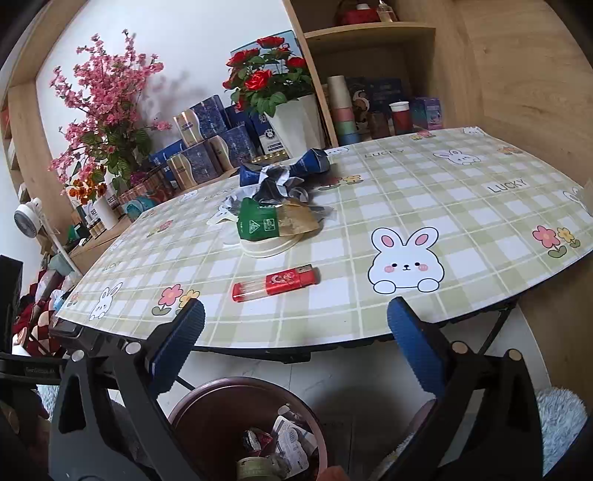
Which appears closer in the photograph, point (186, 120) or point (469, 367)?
point (469, 367)

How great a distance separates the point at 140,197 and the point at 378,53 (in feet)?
3.82

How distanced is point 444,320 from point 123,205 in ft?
3.68

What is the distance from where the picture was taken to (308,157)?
0.35m

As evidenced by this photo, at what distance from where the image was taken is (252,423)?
0.36m

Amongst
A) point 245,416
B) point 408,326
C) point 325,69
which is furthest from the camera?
point 325,69

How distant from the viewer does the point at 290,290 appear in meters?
0.21

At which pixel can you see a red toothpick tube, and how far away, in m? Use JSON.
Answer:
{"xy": [276, 283], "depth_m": 0.212}

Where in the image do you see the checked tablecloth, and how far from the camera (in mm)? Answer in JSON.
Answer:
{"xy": [407, 192], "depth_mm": 295}

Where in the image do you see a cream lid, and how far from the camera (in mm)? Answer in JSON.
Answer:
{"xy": [268, 246], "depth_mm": 264}

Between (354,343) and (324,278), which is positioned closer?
(354,343)

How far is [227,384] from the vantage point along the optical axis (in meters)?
0.29

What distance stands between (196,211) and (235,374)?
1.763 ft

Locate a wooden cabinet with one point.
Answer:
(518, 74)

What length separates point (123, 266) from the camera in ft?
1.29

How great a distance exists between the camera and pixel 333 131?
60.6 centimetres

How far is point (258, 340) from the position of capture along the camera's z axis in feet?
0.57

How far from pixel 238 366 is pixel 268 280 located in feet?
2.05

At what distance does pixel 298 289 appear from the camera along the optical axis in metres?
0.21

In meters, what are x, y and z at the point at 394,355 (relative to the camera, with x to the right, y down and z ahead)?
(0.281, 0.342, 0.551)

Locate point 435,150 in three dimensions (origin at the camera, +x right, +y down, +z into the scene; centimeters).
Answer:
(30.0, -18.9, 40.6)
